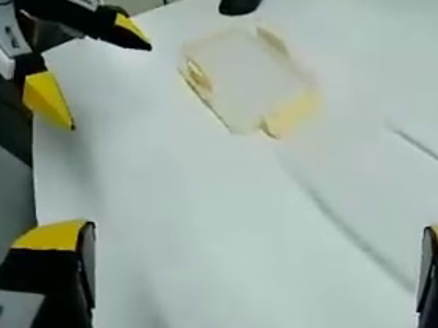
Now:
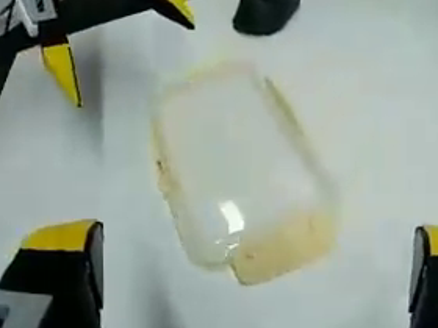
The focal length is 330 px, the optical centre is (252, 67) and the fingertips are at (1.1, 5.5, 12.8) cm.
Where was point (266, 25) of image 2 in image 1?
[244, 7]
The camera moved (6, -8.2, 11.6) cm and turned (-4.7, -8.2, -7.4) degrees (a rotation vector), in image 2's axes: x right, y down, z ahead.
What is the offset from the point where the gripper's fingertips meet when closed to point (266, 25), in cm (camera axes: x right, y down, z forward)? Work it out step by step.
In image 1: (244, 7)
Lens distortion: small
Without the rotation = (244, 7) rotated by (4.7, 8.2, 7.4) degrees = (301, -20)
Parallax in y = -20 - 25 = -45 px
Pixels from centre = -20 - 67 = -87 px
Depth = (focal length * move down - pixels from centre * move ahead) / parallax = (330 * (-8.2) - (-87) * 11.6) / (-45) = (-2706 - (-1009.2)) / (-45) = -1696.8 / (-45) = 37.7 cm
Right of the camera = (x - centre x) * depth / focal length = (266 - 252) * 37.7 / 330 = 1.6 cm
Down from the camera = (y - centre y) * depth / focal length = (25 - 67) * 37.7 / 330 = -4.8 cm
Offset = (right, down, depth) - fingertips = (1.6, -4.8, 37.7) - (1.1, 5.5, 12.8) = (0.5, -10.3, 24.9) cm
Between the fingers? no
